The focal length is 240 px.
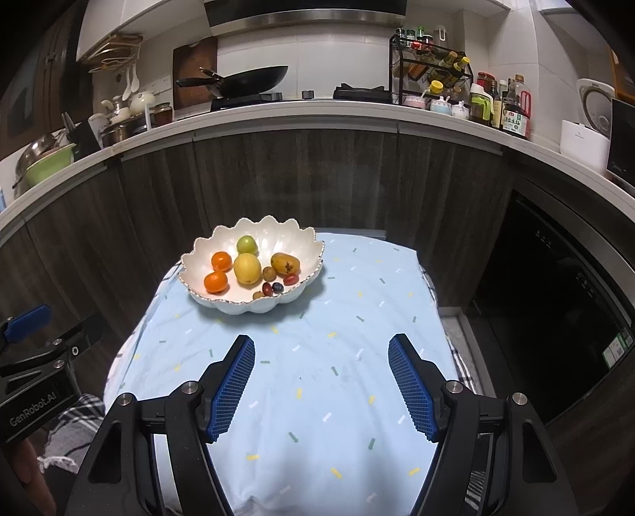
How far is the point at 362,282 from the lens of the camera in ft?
1.56

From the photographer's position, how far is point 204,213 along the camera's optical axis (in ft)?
2.42

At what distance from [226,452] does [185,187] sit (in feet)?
2.47

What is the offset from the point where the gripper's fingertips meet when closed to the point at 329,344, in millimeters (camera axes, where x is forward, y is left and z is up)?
(234, -11, -71)

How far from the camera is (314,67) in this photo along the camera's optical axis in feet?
2.76

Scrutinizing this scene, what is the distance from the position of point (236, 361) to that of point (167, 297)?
435 mm

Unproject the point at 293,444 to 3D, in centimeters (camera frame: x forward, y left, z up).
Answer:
(23.9, 3.3, -20.2)

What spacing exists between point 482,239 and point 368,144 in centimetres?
51.6

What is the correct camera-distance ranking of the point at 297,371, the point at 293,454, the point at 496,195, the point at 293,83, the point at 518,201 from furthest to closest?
the point at 293,83
the point at 496,195
the point at 518,201
the point at 297,371
the point at 293,454

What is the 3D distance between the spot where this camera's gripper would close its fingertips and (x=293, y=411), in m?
0.20

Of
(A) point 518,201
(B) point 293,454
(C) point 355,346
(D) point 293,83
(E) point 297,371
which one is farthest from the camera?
(D) point 293,83

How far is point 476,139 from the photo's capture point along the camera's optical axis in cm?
52.2

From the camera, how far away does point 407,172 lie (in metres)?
0.62

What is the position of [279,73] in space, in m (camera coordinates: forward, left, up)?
(0.662, 0.153, 0.732)

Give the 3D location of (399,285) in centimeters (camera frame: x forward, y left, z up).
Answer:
(46.3, -15.3, -2.2)

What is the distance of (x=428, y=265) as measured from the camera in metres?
0.81

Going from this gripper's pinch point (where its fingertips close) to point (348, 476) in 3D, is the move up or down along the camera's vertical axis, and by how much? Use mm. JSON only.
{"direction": "down", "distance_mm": 191}

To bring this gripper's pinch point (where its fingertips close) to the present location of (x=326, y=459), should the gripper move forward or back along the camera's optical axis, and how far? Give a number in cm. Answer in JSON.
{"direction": "forward", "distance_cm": 9.4}

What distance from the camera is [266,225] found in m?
0.56

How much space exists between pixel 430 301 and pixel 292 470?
0.35 m

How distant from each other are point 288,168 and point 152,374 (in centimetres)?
59.7

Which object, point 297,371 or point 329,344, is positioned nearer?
point 297,371

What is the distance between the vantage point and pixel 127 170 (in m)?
0.62

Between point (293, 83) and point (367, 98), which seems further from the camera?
point (293, 83)

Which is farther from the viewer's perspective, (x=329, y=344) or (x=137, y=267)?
(x=137, y=267)

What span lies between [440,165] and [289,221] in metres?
0.46

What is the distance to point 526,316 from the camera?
0.52 m
